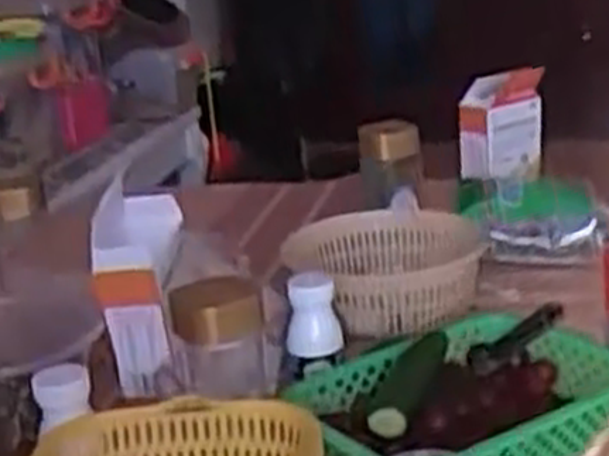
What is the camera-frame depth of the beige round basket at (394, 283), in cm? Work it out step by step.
Opposite edges: (281, 264), (479, 232)
Physical size across the line of sight ≈ 20.7 cm
Size in pixels = √((479 − 281)² + (264 − 232)²) = 201 px
Focal length ≈ 1110 px
Distance from the camera = focal length × physical size ÷ size in pixels = 1110 × 20.7 ÷ 201 = 114.3 cm
